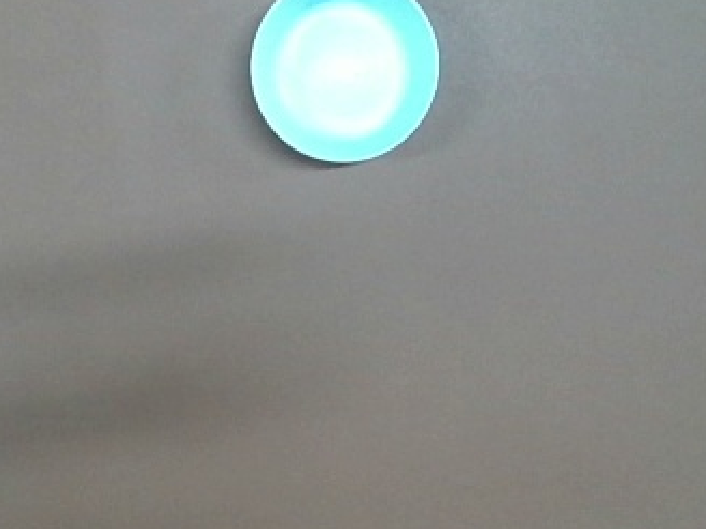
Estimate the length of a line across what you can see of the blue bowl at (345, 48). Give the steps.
Physical size ~ 12.3 cm
Edge pixels: (250, 66), (438, 66)
Size in the image = 438 - 250 = 188 px
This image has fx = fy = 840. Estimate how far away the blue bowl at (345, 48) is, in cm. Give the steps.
Depth = focal length * physical size / size in the image = 840 * 12.3 / 188 = 55.0 cm
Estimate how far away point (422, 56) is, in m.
0.551
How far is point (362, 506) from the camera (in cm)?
62.4
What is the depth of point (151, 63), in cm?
57.0
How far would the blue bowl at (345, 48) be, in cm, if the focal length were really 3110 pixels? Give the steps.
Depth = focal length * physical size / size in the image = 3110 * 12.3 / 188 = 203.5 cm
